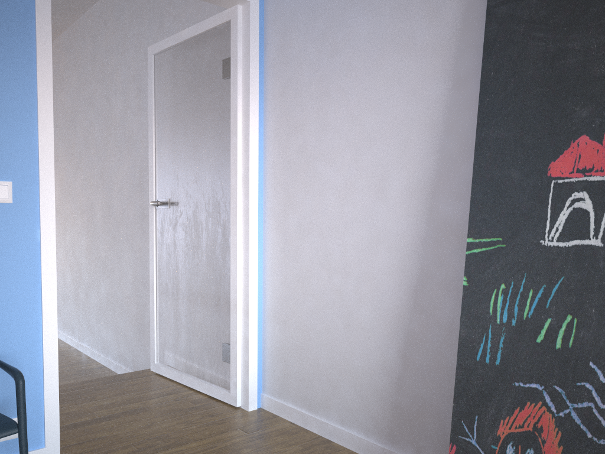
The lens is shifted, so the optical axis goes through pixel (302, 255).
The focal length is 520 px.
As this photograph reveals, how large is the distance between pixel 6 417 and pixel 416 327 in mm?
1449

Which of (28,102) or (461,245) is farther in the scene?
(28,102)

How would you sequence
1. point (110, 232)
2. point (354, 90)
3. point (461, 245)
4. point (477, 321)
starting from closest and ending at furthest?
point (477, 321) < point (461, 245) < point (354, 90) < point (110, 232)

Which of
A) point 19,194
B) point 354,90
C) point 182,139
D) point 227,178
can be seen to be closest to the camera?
point 19,194

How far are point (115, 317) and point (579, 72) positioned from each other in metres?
3.86

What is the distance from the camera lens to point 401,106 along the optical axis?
201cm

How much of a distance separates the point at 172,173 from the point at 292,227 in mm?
1015

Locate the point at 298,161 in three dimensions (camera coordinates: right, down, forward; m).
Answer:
(-0.02, -0.45, 2.49)

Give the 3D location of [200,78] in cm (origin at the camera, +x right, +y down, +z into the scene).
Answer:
(-57, -98, 290)

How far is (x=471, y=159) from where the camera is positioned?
5.88 ft

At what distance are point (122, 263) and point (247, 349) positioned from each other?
6.38 feet

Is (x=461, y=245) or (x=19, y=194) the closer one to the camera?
(x=461, y=245)

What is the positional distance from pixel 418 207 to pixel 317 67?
86 cm

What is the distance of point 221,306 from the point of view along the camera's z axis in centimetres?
284

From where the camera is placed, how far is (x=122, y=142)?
4112 millimetres

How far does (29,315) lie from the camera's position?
203 centimetres

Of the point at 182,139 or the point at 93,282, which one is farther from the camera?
the point at 93,282

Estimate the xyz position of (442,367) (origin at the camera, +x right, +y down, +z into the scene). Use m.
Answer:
(0.51, 0.41, 1.91)

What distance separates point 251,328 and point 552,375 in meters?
1.59

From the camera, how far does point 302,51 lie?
2.44 m

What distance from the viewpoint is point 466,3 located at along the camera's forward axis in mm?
1786

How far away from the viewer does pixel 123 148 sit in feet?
13.5

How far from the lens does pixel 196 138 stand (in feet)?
9.69
